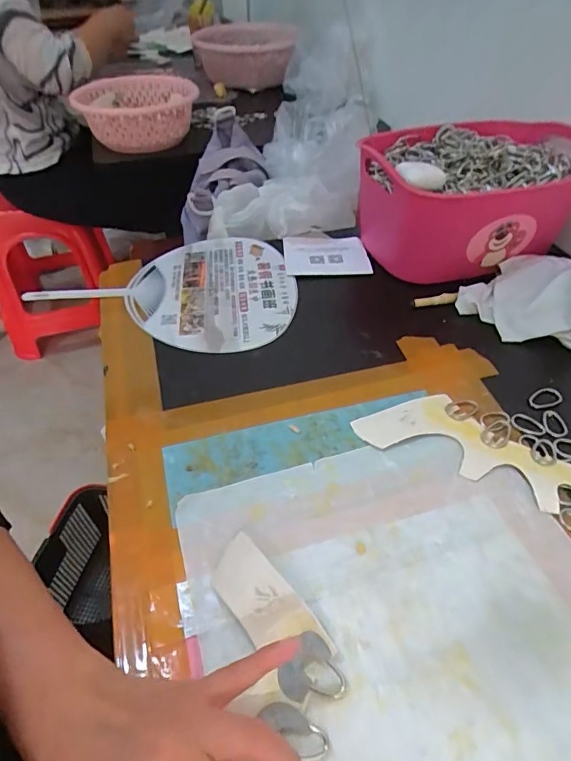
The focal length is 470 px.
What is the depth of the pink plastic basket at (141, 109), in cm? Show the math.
Opposite edges: (68, 96), (198, 96)
Physical size ≈ 25.0 cm
Size in the image = 198 - 68 = 130 px
Depth = focal length * physical size / size in the image = 470 * 25.0 / 130 = 90.4 cm
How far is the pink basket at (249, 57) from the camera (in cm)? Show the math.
Opposite edges: (192, 41), (295, 41)
Physical size ≈ 24.2 cm
Size in the image = 295 - 192 = 103 px
Depth = focal length * physical size / size in the image = 470 * 24.2 / 103 = 110.4 cm
